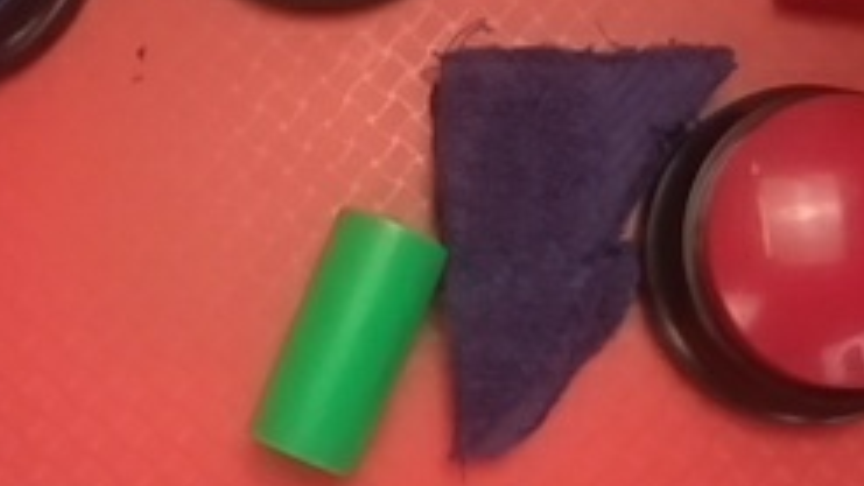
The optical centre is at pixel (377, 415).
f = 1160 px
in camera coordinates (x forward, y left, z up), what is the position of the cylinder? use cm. (27.7, 0.7, 1.8)
